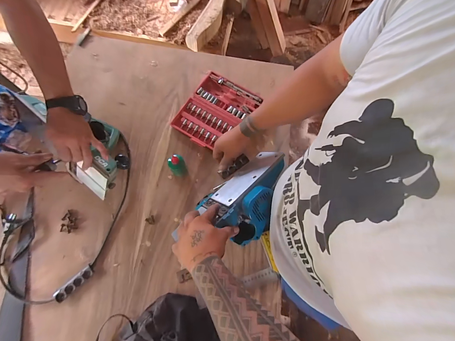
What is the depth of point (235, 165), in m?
0.713
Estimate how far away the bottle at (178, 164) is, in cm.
66.7
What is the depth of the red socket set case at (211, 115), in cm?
76.9
